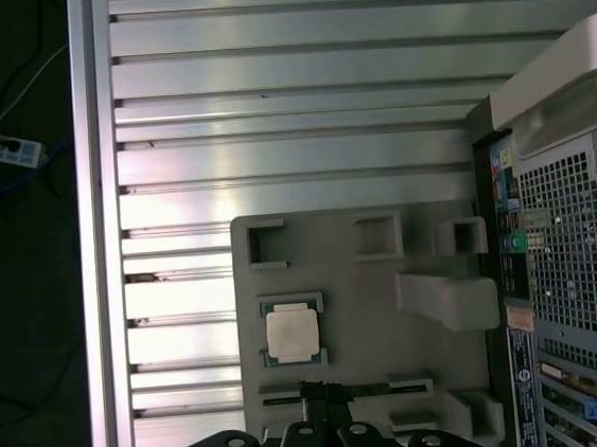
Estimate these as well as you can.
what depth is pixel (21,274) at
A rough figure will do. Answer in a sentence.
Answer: The depth of pixel (21,274) is 116 cm.
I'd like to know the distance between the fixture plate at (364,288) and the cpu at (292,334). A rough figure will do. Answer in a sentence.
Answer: The fixture plate at (364,288) and the cpu at (292,334) are 7 cm apart.
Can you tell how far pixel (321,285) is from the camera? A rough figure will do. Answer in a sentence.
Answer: The distance from the camera to pixel (321,285) is 36 cm.
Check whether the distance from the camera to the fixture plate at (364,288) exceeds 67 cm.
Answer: no
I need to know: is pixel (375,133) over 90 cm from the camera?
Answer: no
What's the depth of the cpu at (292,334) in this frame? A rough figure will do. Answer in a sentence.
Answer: The camera is separated from the cpu at (292,334) by 35 cm.
